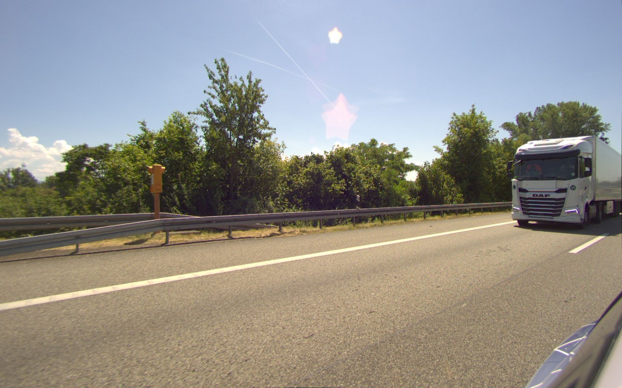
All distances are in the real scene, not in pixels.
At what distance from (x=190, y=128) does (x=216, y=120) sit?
5.32 ft

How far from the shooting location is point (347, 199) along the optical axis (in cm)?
1843

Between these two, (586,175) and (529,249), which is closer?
(529,249)

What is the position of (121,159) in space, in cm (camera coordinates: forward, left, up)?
(1223, 705, 114)

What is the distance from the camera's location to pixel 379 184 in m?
20.5

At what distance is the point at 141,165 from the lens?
1186 centimetres

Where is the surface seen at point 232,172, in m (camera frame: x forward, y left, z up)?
(14.96, 3.48, 0.78)

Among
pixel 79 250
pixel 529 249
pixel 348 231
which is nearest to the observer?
pixel 79 250

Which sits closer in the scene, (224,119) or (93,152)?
(93,152)

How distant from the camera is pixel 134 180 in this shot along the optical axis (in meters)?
12.9

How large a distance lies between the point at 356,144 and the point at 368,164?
458 centimetres

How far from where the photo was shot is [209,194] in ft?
44.0

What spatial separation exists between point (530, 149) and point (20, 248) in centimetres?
1773

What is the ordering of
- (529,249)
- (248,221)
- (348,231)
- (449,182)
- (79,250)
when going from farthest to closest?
(449,182), (348,231), (248,221), (529,249), (79,250)

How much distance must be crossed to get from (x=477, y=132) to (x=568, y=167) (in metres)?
16.1

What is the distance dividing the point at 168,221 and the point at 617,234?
48.5ft

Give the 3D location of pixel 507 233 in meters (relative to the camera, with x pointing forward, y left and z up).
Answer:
(11.34, -7.06, -1.47)

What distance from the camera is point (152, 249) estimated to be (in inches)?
315

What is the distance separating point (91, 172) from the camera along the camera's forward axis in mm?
14713

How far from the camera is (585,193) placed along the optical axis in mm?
12984

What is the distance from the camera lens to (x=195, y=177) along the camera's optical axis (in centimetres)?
1377

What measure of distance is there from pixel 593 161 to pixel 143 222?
16.3 m

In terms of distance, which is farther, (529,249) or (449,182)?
(449,182)
